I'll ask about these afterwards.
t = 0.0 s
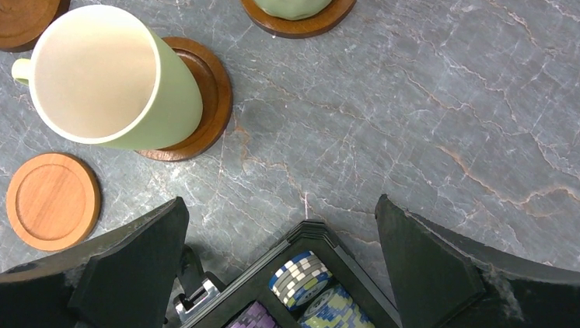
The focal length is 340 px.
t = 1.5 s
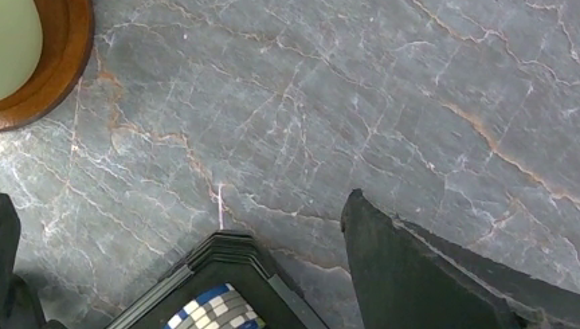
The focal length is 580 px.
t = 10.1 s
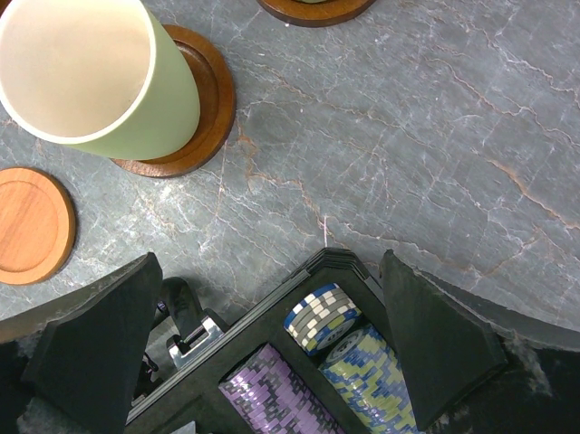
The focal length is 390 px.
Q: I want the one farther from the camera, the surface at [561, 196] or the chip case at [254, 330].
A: surface at [561, 196]
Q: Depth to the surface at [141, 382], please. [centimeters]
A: 25
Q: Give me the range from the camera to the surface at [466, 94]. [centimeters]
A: 27
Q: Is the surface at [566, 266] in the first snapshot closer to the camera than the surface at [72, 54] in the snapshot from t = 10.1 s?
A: nope
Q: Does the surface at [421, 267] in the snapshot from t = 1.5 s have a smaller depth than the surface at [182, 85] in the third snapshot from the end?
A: yep
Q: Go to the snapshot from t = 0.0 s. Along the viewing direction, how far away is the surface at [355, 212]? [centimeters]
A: 28
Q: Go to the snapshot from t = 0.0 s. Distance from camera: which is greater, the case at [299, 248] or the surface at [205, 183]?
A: surface at [205, 183]
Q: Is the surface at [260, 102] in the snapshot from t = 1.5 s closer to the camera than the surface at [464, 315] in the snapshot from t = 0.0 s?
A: nope
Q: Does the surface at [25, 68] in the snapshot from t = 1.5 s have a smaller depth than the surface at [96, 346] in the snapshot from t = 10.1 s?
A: nope
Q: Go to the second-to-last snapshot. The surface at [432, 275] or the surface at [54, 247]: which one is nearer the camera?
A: surface at [432, 275]
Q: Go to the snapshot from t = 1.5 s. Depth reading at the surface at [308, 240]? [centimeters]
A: 29
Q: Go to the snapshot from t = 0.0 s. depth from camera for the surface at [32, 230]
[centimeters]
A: 30
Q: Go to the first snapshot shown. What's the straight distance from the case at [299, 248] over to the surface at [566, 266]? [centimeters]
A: 22
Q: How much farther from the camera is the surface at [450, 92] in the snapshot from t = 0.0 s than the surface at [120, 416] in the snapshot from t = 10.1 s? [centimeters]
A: 18
